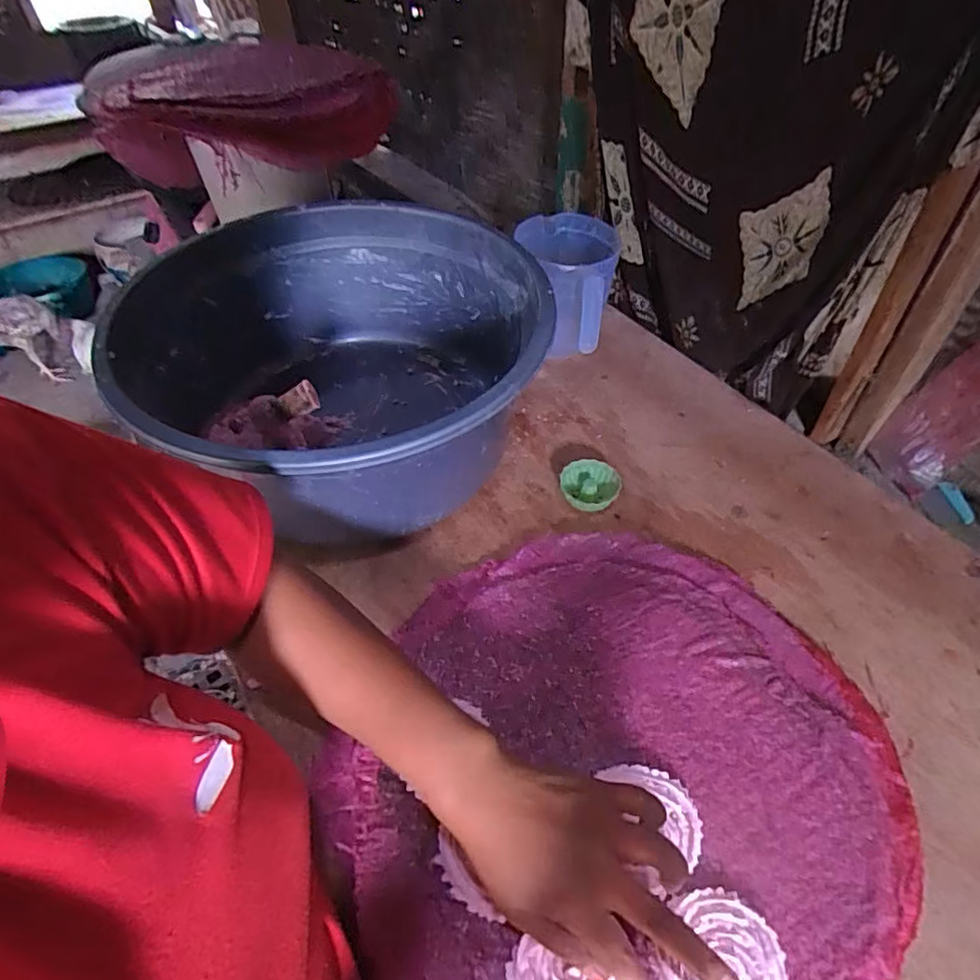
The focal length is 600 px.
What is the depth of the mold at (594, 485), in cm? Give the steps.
Opposite edges: (559, 485), (622, 485)
Real size ~ 6.7 cm
Apparent size = 622 - 559 = 63 px
Depth = focal length * real size / apparent size = 600 * 6.7 / 63 = 63.8 cm
